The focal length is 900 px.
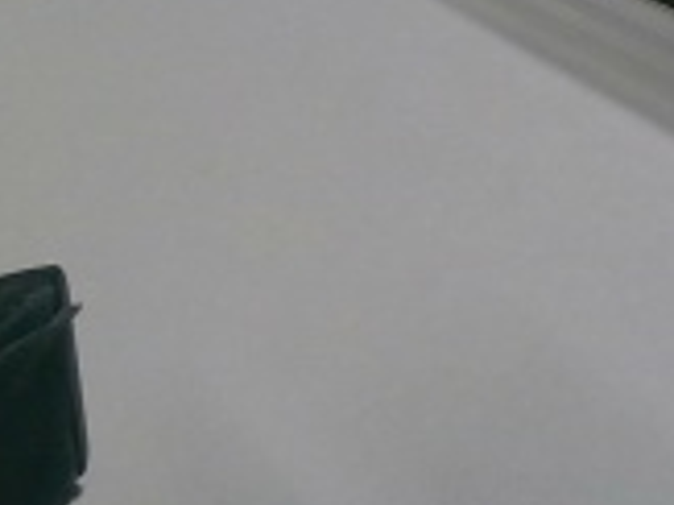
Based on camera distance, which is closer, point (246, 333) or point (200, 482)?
point (200, 482)

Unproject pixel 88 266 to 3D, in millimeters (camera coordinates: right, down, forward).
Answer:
(-49, 3, 187)

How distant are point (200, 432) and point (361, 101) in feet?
0.322

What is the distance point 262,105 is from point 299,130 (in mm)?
15

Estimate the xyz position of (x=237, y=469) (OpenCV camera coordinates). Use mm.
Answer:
(-15, 35, 147)

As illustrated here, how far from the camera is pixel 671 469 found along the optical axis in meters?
0.135

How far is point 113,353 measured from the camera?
0.169 m

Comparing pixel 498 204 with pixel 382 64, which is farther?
pixel 382 64

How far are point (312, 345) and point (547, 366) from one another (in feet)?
0.139

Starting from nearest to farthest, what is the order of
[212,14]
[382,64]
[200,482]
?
1. [200,482]
2. [382,64]
3. [212,14]

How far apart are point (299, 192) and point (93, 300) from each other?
48mm

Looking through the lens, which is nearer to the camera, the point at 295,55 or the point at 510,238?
the point at 510,238

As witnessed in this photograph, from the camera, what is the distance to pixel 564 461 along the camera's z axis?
139 mm

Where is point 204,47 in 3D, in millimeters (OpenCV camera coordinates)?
(-35, -55, 246)

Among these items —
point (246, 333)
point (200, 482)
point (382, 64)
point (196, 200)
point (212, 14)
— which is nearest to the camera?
point (200, 482)

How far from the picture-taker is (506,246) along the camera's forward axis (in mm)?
176

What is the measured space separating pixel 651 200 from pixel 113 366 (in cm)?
11.0

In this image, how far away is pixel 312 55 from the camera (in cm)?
23.7

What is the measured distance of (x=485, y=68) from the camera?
8.84 inches

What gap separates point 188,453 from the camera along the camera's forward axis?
0.151 metres

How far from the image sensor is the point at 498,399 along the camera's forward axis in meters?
0.150

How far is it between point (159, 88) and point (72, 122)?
0.023 metres

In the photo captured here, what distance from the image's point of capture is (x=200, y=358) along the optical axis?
16.6 centimetres
